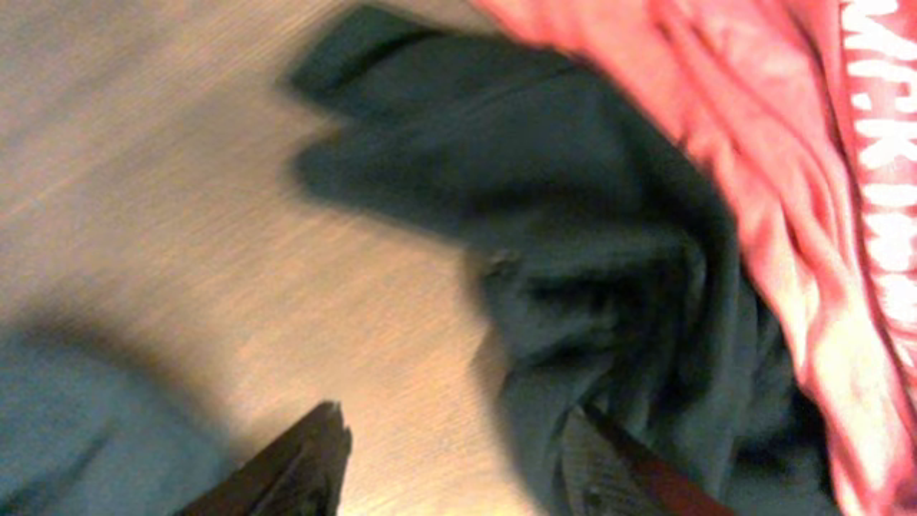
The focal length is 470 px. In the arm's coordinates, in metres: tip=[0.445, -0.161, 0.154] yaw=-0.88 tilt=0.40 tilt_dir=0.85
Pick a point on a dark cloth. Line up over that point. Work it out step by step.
Dark cloth: at (497, 151)
Going straight down, the gripper lands at: (475, 310)
Error right in the picture ≈ 0.011 m
Error up in the picture ≈ 0.082 m
Picture right, in the arm's axes = (cos(yaw), sin(yaw)) = (cos(-0.88), sin(-0.88)) = (0.637, -0.771)
Picture up, in the arm's axes = (-sin(yaw), cos(yaw)) = (0.771, 0.637)
Move = error right × picture right + error up × picture up = 0.011 × (0.637, -0.771) + 0.082 × (0.771, 0.637) = (0.070, 0.044) m
New position = tip + move = (0.445, -0.161) + (0.070, 0.044) = (0.515, -0.117) m
Distance to move = √(0.070² + 0.044²) = 0.083 m
Lined up before moving (within 0.02 m)? 0.083 ≥ 0.02, so no
